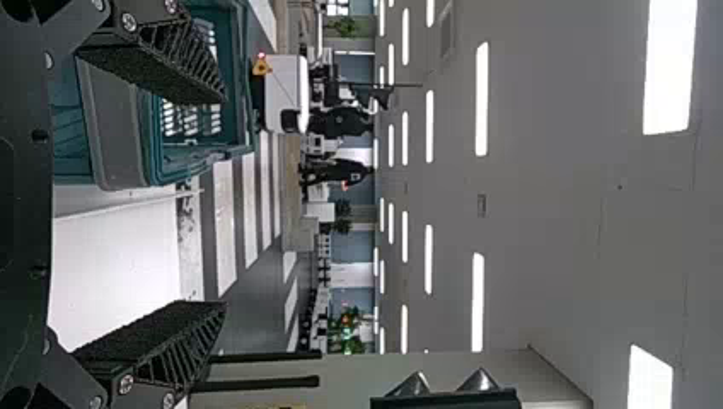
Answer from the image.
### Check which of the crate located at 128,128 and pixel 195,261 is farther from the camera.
The more distant is pixel 195,261.

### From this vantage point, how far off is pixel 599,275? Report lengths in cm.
Around 235.8 cm.

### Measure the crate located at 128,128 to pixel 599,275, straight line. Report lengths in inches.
That's roughly 108.5 in.

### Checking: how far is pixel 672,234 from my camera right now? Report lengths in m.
Looks like 1.829 m.

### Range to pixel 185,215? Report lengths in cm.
Close to 246.7 cm.

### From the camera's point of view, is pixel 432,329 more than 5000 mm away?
yep

